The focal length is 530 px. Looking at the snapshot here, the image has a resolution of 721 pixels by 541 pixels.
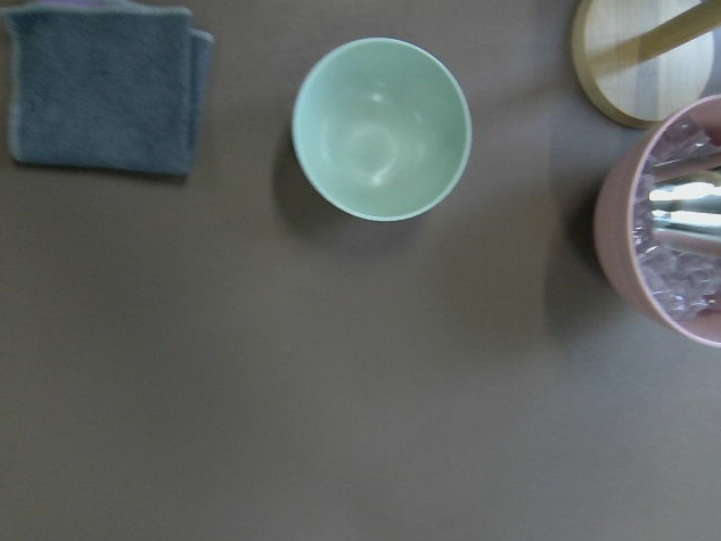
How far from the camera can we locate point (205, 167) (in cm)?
41.8

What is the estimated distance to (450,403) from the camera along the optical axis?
464 millimetres

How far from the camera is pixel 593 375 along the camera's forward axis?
19.44 inches

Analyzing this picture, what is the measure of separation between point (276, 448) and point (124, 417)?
4.72 inches

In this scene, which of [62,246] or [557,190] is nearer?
[62,246]

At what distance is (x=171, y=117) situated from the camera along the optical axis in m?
0.404

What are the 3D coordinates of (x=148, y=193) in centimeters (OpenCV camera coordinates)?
(-16.5, -6.0, 41.0)

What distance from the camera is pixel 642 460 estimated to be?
0.506 meters

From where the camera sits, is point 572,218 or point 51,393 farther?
point 572,218

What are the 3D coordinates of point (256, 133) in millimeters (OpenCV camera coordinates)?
(-84, -111, 427)

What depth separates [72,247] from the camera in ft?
1.309

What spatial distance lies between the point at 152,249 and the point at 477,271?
0.273 meters

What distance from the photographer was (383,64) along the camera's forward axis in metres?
0.407

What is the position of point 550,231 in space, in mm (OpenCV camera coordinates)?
(175, -36, 483)

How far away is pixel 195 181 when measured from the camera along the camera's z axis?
41.6 centimetres

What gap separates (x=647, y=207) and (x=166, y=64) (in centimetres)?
39.6

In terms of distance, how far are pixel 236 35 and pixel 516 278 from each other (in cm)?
31.5

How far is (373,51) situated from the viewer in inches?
15.66

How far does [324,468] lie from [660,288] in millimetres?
317

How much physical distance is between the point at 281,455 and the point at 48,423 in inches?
7.00

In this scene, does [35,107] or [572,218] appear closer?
[35,107]
